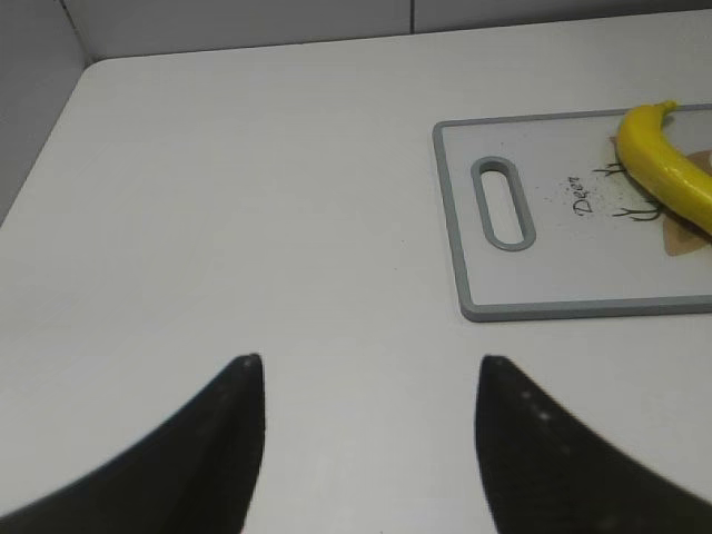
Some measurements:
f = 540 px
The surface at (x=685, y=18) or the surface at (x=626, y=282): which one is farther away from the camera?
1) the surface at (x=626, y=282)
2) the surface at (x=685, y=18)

2)

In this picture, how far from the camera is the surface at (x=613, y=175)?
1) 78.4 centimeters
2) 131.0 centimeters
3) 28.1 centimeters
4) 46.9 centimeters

4)

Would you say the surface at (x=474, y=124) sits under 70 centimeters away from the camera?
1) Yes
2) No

1)

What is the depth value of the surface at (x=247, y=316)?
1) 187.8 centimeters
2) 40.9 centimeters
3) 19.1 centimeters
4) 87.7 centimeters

2)

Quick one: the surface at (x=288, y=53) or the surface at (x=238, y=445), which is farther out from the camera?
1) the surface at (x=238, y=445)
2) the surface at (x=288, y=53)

2)

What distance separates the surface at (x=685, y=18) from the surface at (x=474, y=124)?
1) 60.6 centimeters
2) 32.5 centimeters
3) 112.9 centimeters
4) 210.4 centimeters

2)

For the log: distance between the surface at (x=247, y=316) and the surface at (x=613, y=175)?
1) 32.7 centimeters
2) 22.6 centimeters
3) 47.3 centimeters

1)

